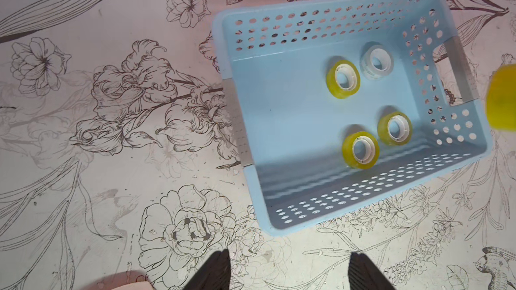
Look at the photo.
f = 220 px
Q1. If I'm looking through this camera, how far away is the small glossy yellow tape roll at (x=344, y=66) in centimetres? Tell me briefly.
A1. The camera is 31 cm from the small glossy yellow tape roll at (x=344, y=66).

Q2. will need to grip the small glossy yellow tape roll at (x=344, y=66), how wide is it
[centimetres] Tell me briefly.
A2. My estimate is 5 cm.

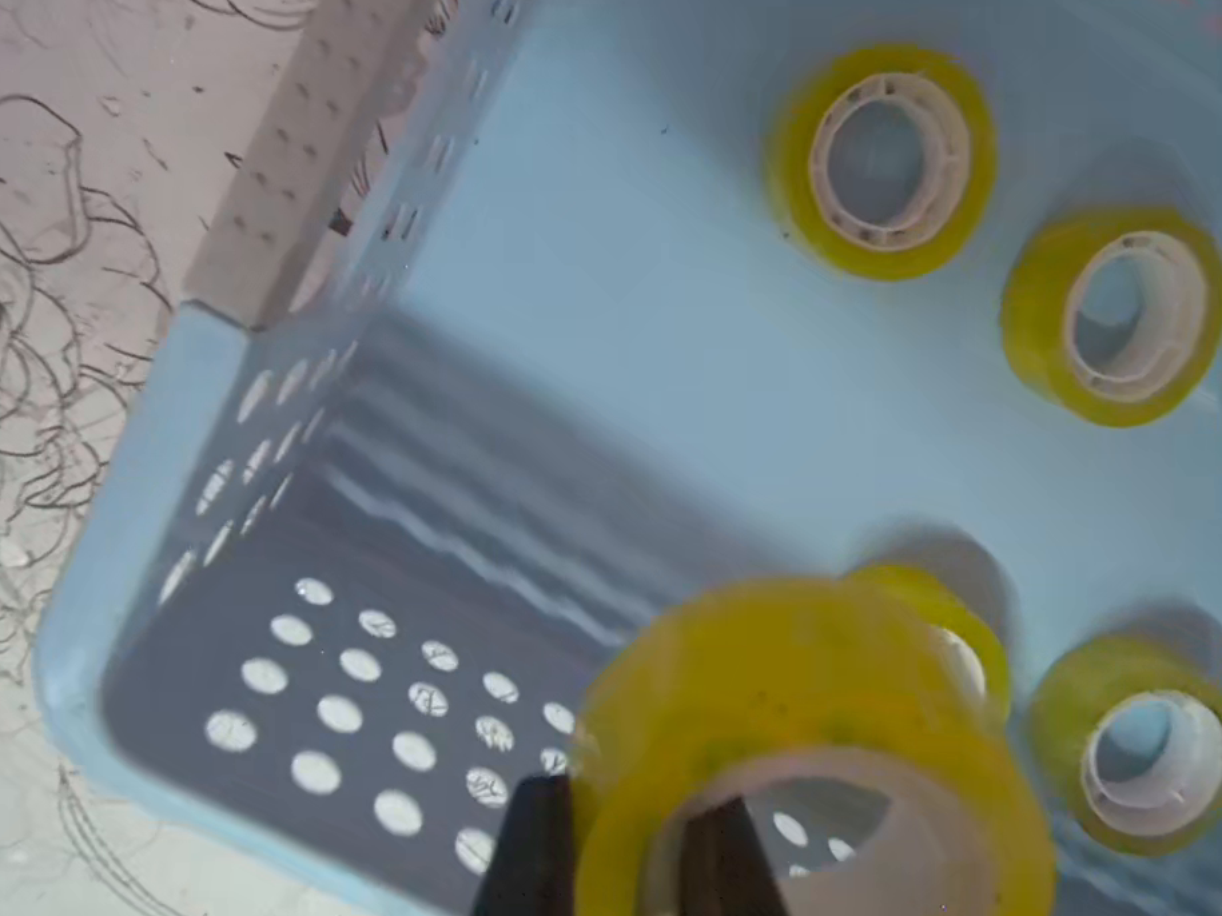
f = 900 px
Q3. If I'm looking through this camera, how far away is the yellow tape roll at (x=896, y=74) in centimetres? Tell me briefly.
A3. The camera is 20 cm from the yellow tape roll at (x=896, y=74).

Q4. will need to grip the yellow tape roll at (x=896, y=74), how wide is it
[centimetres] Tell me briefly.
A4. My estimate is 5 cm.

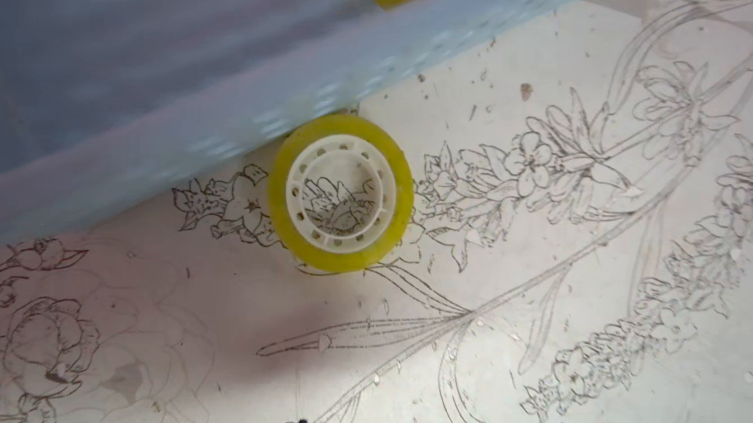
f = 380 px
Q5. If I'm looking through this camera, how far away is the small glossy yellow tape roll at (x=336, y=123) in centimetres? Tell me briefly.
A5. The camera is 13 cm from the small glossy yellow tape roll at (x=336, y=123).

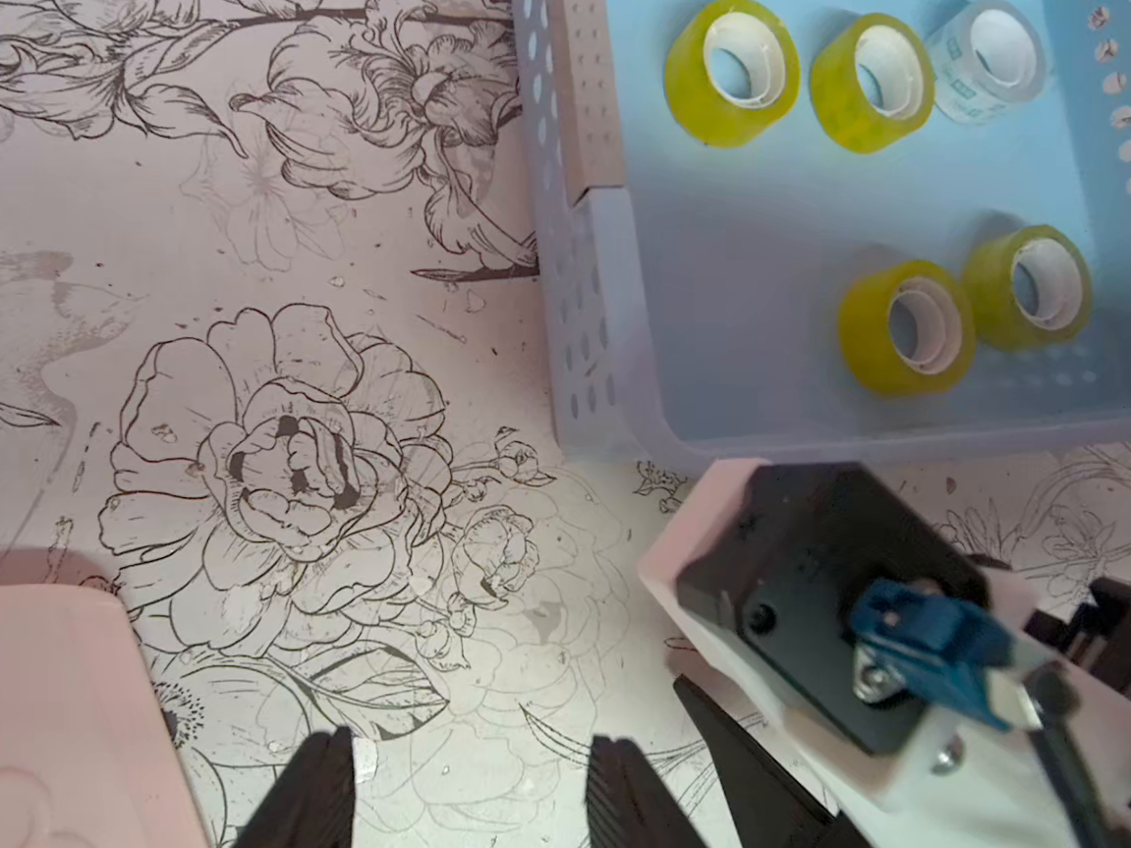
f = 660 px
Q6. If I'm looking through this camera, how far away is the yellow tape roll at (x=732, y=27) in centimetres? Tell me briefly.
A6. The camera is 25 cm from the yellow tape roll at (x=732, y=27).

